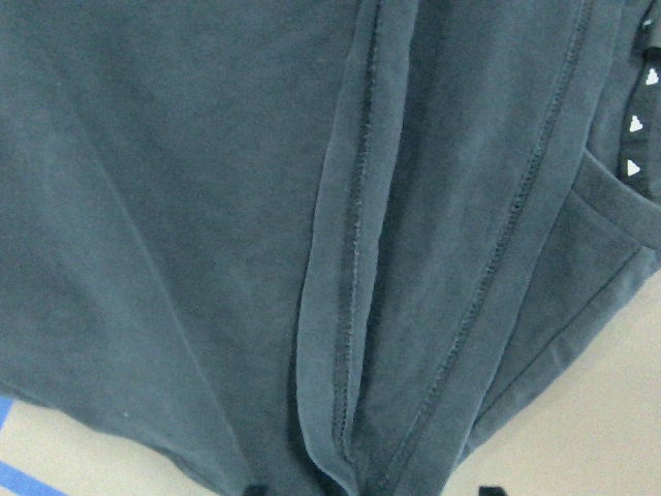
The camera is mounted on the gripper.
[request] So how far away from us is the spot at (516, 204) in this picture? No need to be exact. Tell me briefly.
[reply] Depth: 21 cm.
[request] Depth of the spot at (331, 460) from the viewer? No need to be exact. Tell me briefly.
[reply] Roughly 20 cm.
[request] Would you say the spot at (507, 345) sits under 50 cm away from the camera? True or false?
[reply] True.
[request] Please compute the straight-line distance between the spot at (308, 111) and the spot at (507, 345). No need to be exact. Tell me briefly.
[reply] Just about 13 cm.
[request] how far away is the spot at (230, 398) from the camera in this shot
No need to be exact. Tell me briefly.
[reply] Somewhere near 20 cm.
